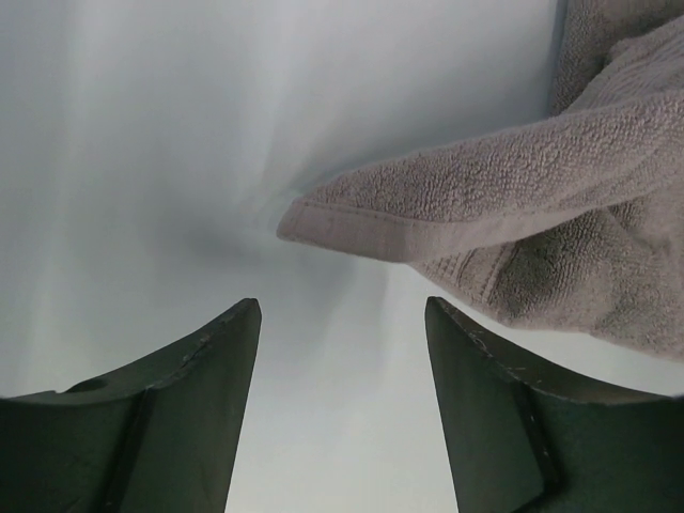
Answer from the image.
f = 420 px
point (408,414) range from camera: 20 cm
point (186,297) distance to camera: 16 cm
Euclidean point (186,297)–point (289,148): 7 cm
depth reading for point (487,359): 9 cm
